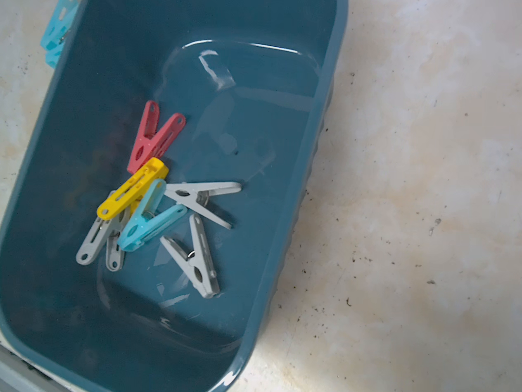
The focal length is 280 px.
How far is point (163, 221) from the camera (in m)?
0.201
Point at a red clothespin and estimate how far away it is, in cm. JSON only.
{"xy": [153, 142], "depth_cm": 20.8}
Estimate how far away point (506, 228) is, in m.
0.166
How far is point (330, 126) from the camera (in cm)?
19.5
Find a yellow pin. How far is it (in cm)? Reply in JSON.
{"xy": [130, 192], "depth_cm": 19.6}
